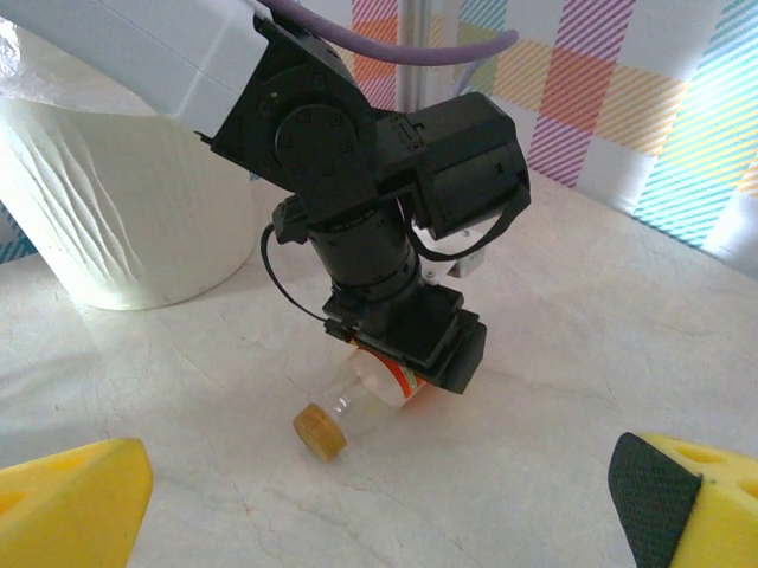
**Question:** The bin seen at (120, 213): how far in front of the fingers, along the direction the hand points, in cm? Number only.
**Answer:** 31.0

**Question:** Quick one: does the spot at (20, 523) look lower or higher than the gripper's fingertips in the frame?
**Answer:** lower

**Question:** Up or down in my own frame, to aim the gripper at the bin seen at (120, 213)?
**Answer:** down

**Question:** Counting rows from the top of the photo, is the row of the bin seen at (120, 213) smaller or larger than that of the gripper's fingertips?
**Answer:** smaller

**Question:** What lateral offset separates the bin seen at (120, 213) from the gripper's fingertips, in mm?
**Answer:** left: 218

